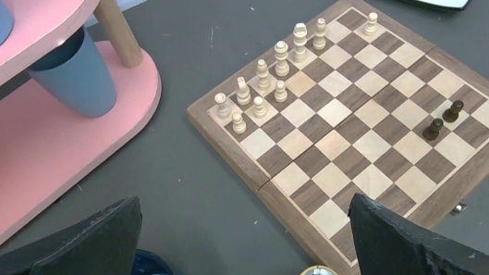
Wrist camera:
Best lateral move for the gripper to clear the board near (344, 137): left.
Toward the pale cream chessmen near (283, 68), the dark brown pawn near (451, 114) must move in the image in this vertical direction: up.
For the pale cream chessmen versus the board near (344, 137) in the camera frame, the vertical direction is up.
Since the dark brown pawn won't move, the board near (344, 137) must go to the right in the image to meet it.
The sideways direction that takes the gripper away from the pale cream chessmen is left.
